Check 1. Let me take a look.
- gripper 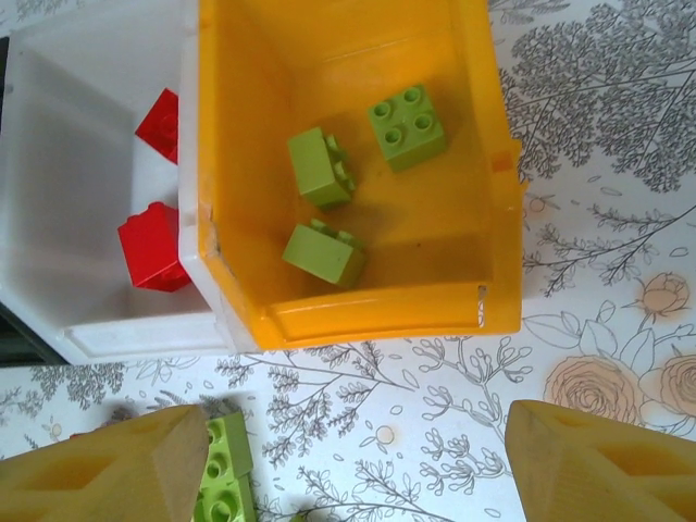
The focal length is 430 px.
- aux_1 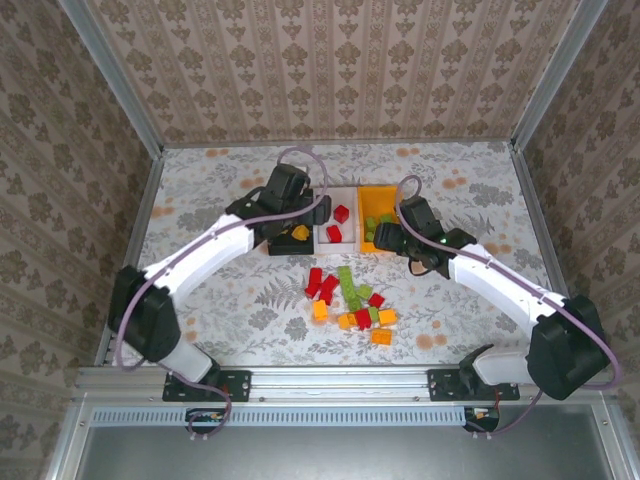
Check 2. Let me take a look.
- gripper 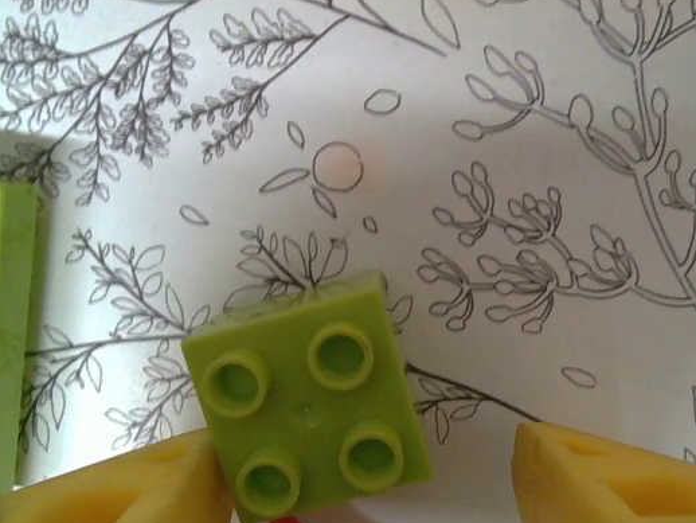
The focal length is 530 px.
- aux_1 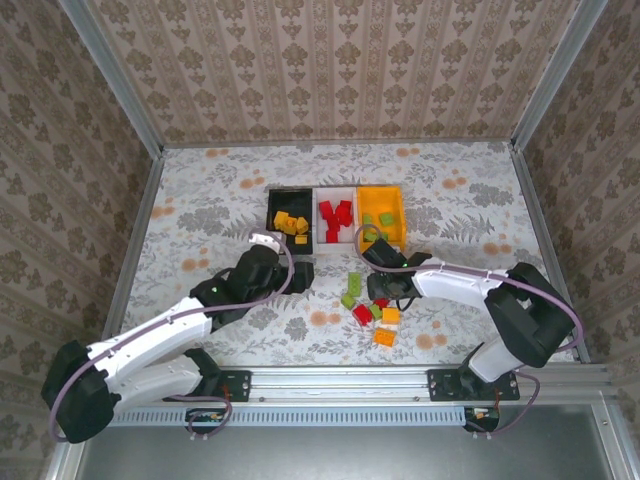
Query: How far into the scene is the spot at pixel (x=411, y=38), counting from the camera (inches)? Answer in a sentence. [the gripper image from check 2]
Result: Measured from the camera, the spot at pixel (x=411, y=38) is 4 inches away.
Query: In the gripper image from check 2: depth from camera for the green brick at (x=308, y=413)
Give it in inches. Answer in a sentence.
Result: The distance between the lens and the green brick at (x=308, y=413) is 3 inches.
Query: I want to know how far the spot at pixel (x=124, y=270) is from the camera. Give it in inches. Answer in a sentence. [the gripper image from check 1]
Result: The estimated depth of the spot at pixel (x=124, y=270) from the camera is 11 inches.
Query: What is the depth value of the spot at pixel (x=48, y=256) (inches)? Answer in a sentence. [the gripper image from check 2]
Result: Along the camera's viewing axis, the spot at pixel (x=48, y=256) is 4 inches out.
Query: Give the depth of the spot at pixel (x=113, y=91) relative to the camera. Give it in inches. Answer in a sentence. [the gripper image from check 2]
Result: The estimated depth of the spot at pixel (x=113, y=91) from the camera is 4 inches.
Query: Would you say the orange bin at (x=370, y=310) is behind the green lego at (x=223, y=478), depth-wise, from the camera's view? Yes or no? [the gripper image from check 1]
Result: No
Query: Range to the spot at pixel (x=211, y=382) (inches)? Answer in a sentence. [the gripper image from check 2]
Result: The range from the camera to the spot at pixel (x=211, y=382) is 3 inches.
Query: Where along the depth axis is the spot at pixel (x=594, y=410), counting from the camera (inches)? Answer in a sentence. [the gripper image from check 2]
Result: The depth of the spot at pixel (x=594, y=410) is 4 inches.
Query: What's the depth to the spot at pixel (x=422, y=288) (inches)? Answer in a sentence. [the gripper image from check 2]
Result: Looking through the camera, the spot at pixel (x=422, y=288) is about 4 inches away.
